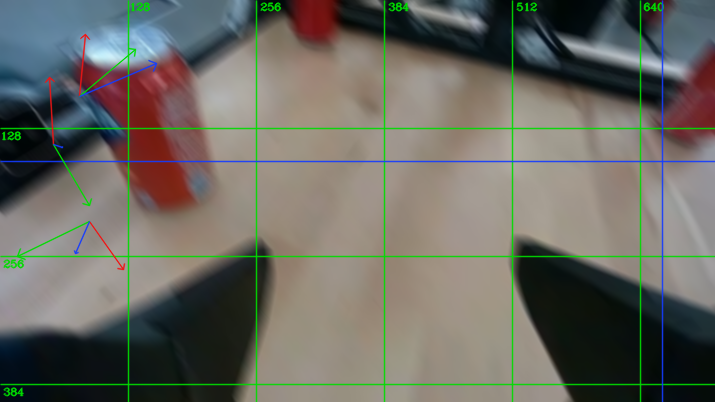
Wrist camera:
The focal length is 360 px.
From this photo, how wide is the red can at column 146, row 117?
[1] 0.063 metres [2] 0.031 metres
[1] 0.063 metres
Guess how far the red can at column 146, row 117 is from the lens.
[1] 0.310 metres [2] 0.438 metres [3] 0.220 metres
[3] 0.220 metres
